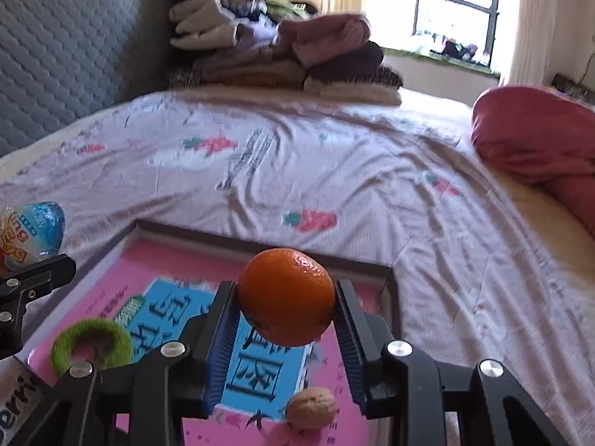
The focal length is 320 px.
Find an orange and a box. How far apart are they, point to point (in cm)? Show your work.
Orange: pixel (286, 296), depth ~ 10.3 cm
Box: pixel (385, 286), depth ~ 30.7 cm
Difference in the image plane ~ 11.3 cm
Depth difference = 30.7 - 10.3 = 20.4 cm
Total distance = sqrt(difference in the image plane**2 + depth difference**2) = sqrt(11.3**2 + 20.4**2) = 23.3 cm
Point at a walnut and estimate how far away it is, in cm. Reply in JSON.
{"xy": [311, 407], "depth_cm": 17.6}
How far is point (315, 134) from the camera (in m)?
0.694
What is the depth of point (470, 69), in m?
2.288
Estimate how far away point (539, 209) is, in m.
0.501
